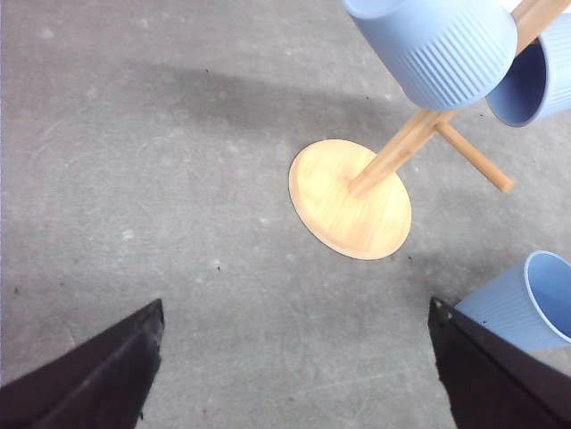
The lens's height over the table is 0.328m.
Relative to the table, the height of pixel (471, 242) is 0.000m.
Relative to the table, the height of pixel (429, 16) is 0.236m.
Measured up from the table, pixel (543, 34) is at 0.236m.
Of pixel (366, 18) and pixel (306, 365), pixel (366, 18) is higher.
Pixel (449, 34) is 0.230m above the table.
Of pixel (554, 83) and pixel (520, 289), pixel (520, 289) is lower.
